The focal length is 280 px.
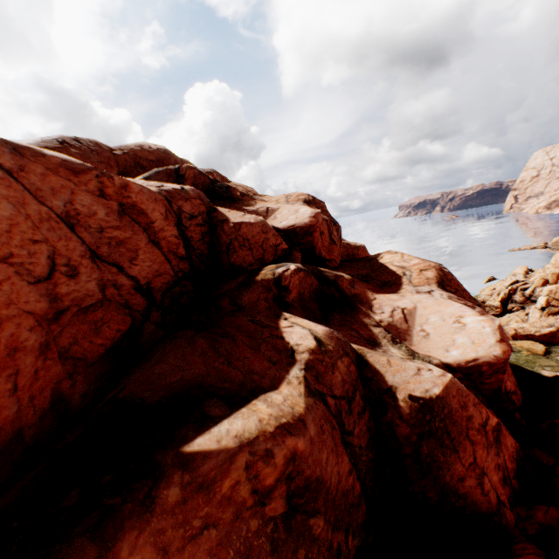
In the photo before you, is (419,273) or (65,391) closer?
(65,391)

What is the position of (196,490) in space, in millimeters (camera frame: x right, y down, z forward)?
(-1818, 4646, 6156)

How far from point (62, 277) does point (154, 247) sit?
5729mm

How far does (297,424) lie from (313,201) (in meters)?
26.6

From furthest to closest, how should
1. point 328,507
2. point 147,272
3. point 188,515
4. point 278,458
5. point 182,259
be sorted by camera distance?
point 182,259 > point 147,272 > point 328,507 > point 278,458 > point 188,515

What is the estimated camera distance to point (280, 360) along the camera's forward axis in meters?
11.7

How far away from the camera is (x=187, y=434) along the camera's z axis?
271 inches

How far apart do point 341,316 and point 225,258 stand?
357 inches

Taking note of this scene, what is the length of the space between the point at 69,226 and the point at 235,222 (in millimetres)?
10450

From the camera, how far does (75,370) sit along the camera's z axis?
10609 mm

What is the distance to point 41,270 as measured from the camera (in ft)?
36.0

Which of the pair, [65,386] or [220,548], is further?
[65,386]

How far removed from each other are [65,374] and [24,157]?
32.6ft

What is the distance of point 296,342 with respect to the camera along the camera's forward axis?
41.7 feet

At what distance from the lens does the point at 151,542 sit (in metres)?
5.08

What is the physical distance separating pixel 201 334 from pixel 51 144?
2148cm

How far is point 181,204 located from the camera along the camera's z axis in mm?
20172

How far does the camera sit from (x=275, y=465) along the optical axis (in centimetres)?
730

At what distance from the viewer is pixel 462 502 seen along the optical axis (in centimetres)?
1138

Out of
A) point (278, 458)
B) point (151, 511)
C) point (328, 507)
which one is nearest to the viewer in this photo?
point (151, 511)

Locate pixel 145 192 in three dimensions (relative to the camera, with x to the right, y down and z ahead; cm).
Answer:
(-804, -521, 1677)

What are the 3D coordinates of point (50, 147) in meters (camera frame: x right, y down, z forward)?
(-17.75, -10.25, 21.64)
